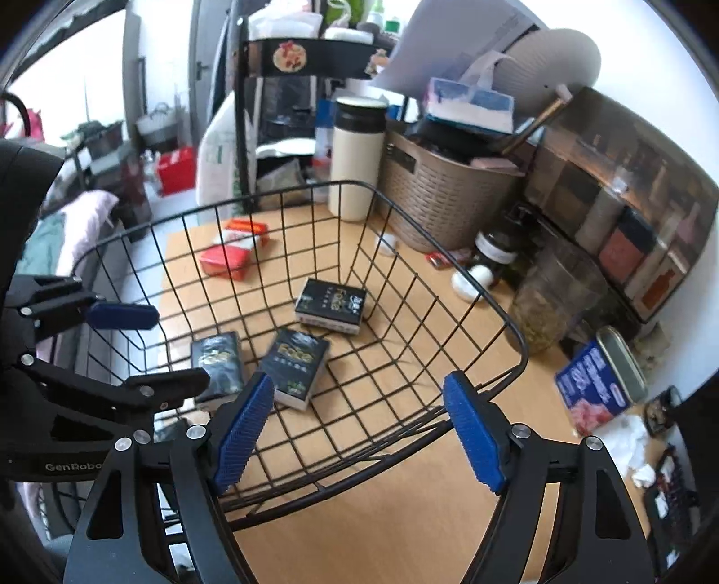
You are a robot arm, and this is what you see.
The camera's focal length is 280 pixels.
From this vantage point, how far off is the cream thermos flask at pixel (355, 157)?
approximately 321 millimeters
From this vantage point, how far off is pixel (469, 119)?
approximately 233 millimeters
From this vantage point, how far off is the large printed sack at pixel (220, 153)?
approximately 333 millimeters
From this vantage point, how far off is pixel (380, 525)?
approximately 157 millimeters
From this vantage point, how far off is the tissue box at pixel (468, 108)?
approximately 229 millimeters
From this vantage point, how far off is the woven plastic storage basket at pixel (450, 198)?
approximately 295 millimeters
